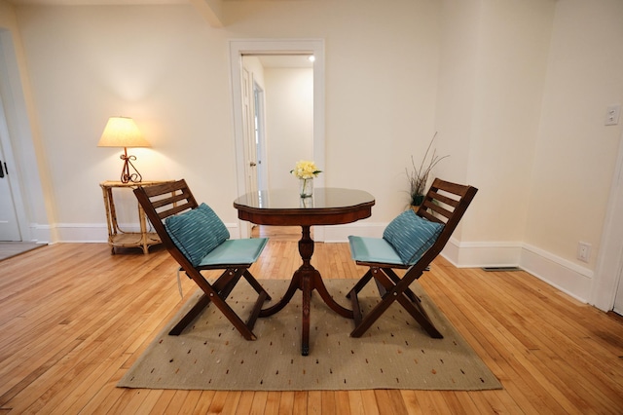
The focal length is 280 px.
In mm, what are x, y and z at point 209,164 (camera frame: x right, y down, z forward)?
(-1164, -496, 3188)

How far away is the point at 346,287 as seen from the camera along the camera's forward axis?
2.21m

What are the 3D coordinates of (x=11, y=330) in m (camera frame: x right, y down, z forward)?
(-1.84, 0.76, 1.71)

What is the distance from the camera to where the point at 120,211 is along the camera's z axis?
3.32m

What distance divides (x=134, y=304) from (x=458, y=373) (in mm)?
2086

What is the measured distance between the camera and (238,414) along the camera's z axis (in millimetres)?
1152

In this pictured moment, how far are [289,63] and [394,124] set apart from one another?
2362 mm

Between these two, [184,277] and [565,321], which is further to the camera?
[184,277]

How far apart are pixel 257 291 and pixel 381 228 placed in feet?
6.07

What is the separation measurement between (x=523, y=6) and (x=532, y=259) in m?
2.07

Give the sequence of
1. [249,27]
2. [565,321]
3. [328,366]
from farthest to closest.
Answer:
[249,27] → [565,321] → [328,366]

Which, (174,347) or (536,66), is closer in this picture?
(174,347)

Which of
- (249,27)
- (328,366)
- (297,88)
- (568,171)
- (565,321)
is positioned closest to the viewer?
(328,366)

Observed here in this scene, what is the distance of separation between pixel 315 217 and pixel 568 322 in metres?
1.74

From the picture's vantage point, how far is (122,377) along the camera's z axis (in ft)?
4.42

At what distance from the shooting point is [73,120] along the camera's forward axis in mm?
3092

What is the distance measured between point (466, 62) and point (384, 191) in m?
1.45

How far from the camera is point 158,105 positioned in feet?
10.0

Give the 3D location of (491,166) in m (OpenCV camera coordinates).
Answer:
(1.57, -0.36, 2.43)

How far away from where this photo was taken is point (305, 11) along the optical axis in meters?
2.88

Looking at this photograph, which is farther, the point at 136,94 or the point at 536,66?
the point at 136,94

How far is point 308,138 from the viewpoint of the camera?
500 cm

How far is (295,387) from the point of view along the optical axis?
1.27m
